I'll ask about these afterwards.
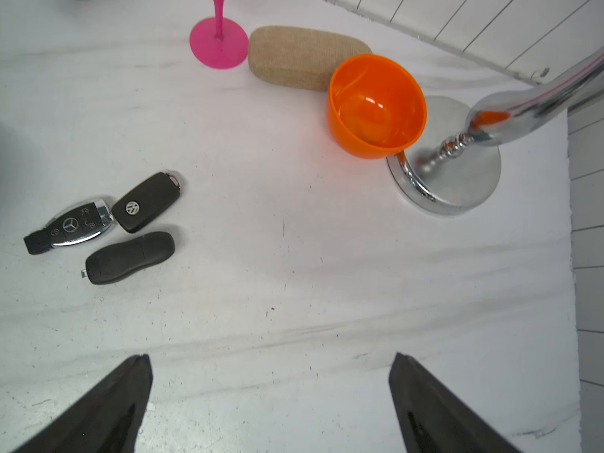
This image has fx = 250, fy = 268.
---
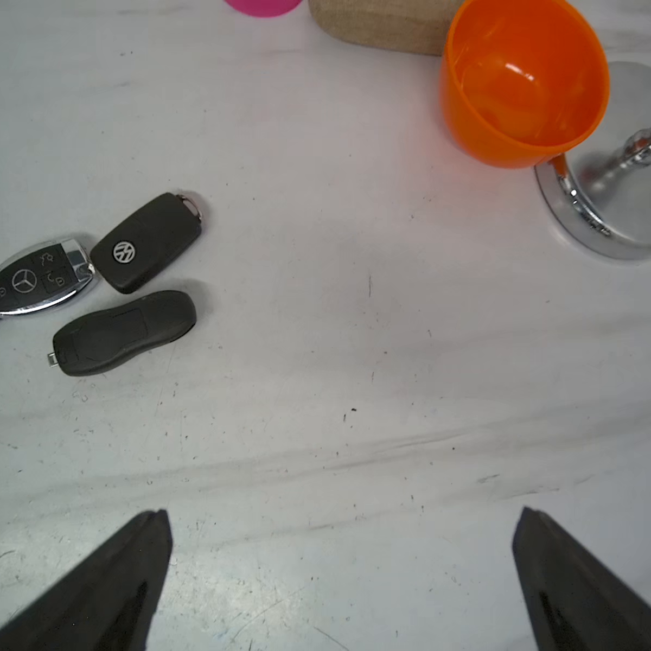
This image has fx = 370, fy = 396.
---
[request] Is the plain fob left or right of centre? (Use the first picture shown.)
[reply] Left
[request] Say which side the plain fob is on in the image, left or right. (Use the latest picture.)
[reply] Left
